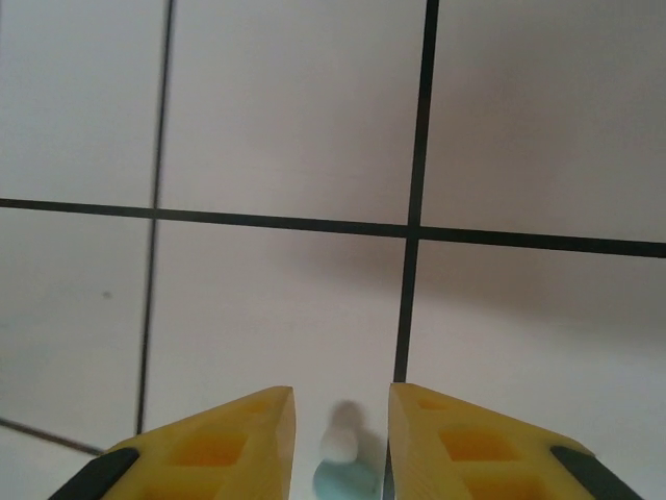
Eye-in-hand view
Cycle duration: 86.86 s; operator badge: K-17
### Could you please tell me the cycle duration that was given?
The cycle duration given is 86.86 s.

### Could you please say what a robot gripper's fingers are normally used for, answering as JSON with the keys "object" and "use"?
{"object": "gripper fingers", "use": "grasping and holding objects"}

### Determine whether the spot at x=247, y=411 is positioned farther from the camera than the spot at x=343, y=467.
no

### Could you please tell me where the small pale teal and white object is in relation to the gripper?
The small teal and white object is between the gripper's two fingers.

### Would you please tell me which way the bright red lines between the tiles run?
The lines between the tiles are actually dark, nearly black, rather than bright red, and they run both across and up and down the photo.

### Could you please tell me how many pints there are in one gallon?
Eight pints.

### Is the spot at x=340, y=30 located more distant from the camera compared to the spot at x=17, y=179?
no

